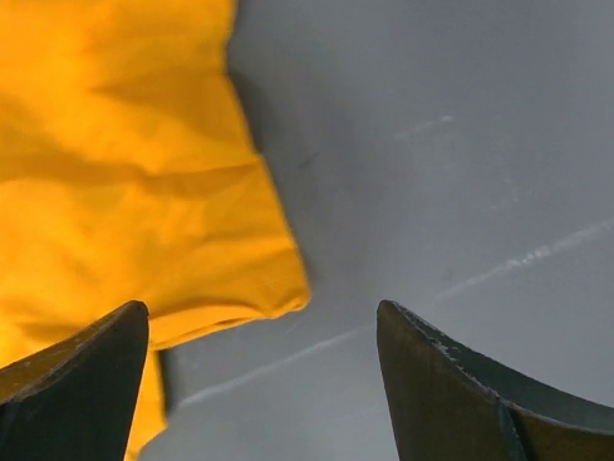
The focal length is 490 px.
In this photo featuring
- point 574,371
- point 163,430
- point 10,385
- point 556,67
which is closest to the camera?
point 10,385

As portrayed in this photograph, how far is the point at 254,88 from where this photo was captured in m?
0.17

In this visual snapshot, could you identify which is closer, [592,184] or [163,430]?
[592,184]

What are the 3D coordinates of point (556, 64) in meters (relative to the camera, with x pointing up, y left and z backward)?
(0.052, -0.078, -0.161)

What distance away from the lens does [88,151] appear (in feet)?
0.52

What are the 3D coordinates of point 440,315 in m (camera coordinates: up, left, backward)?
(-0.032, -0.049, -0.186)

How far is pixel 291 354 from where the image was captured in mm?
195

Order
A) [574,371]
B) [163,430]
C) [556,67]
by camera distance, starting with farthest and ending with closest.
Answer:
[163,430], [574,371], [556,67]

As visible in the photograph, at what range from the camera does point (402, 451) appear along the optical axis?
121 millimetres

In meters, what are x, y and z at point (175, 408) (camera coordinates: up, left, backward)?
(-0.077, 0.057, -0.205)

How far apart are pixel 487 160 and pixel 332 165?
0.05m

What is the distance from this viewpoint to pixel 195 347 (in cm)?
19.7

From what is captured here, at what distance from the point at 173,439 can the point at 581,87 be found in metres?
0.20

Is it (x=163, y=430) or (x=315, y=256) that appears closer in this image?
(x=315, y=256)

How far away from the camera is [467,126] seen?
0.17 m

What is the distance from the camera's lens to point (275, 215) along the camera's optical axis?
17.8 cm

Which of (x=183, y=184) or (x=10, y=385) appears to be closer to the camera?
(x=10, y=385)

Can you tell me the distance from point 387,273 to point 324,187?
39mm

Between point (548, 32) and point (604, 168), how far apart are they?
0.159ft

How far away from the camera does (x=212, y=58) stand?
0.16 meters

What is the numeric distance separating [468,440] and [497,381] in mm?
12

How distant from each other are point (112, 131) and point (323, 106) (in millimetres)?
70

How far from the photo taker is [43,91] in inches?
5.91
